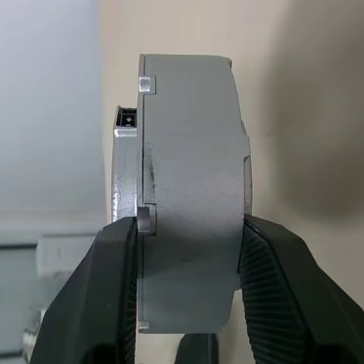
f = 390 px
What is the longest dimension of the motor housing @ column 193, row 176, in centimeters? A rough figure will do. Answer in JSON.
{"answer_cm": 8}
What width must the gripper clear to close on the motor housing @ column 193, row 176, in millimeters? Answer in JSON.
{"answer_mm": 36}
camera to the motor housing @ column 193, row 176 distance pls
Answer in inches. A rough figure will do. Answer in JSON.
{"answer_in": 4}
